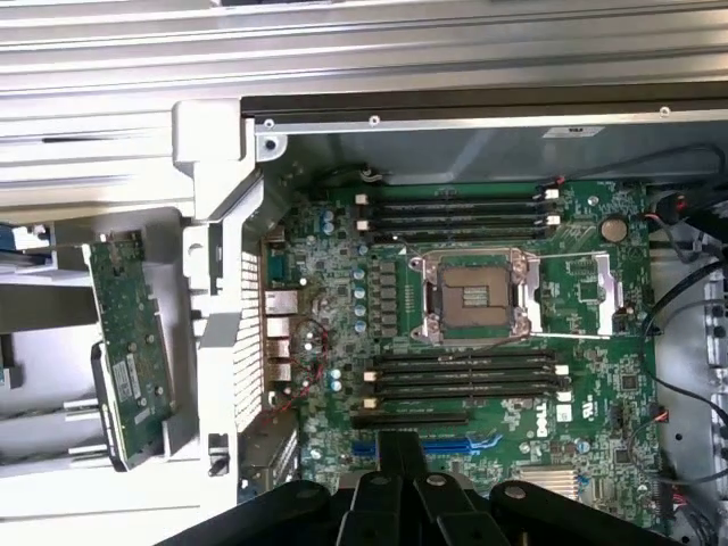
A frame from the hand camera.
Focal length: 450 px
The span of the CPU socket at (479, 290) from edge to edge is 9 centimeters.
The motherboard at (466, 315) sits 36 centimeters from the camera.
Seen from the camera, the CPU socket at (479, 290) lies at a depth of 36 centimeters.
